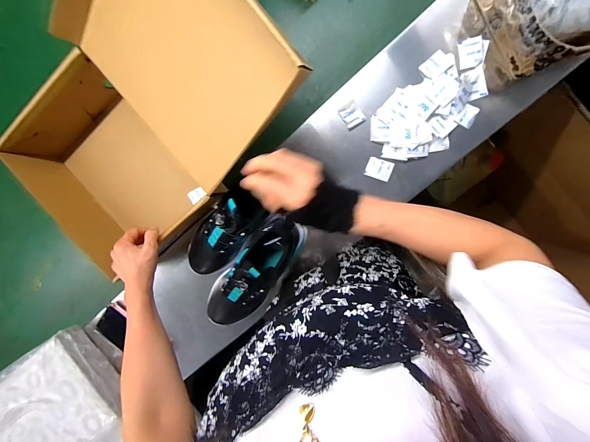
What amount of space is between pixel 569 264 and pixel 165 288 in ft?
4.032

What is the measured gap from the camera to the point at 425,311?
0.221 m

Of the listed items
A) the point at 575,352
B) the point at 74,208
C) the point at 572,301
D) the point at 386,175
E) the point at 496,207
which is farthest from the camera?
the point at 496,207

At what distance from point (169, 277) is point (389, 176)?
49.0 centimetres

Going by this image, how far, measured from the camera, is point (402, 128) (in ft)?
1.494

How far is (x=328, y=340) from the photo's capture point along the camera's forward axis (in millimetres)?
232

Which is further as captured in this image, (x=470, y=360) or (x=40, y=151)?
(x=40, y=151)

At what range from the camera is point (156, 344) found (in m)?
0.373

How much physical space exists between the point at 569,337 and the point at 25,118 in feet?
2.488

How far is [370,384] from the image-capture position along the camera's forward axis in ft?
0.616

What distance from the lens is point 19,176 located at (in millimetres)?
487

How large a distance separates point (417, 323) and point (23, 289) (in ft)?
2.844

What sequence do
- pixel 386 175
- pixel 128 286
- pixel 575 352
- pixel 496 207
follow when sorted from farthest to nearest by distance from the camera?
pixel 496 207 > pixel 386 175 > pixel 128 286 > pixel 575 352

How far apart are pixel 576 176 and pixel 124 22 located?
1055 mm

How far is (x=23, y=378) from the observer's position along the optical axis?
0.563 metres

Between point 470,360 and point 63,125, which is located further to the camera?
point 63,125

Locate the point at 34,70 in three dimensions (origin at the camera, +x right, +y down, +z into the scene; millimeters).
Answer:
(-631, -365, 645)

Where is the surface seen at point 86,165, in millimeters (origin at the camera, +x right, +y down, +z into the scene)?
(-438, -118, 558)

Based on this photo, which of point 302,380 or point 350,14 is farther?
point 350,14

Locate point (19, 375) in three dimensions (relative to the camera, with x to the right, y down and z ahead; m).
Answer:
(-0.582, 0.328, 0.562)

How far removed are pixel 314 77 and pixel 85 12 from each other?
14.37 inches

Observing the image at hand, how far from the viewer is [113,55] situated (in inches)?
16.06

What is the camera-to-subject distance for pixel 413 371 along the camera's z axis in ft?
0.623
